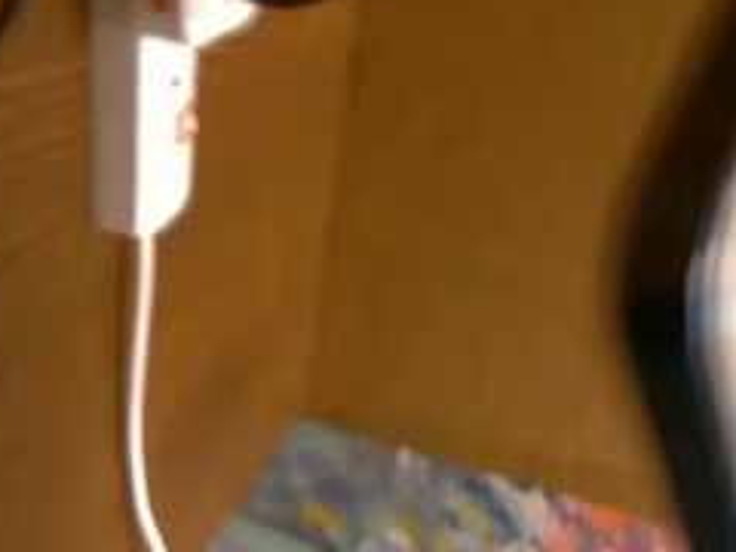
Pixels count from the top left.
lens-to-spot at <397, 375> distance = 974 millimetres
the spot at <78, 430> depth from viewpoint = 546 millimetres
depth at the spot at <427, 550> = 1057 millimetres
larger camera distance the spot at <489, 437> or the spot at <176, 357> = The spot at <489, 437>
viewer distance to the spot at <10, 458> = 487 millimetres
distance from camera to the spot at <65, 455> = 537 millimetres
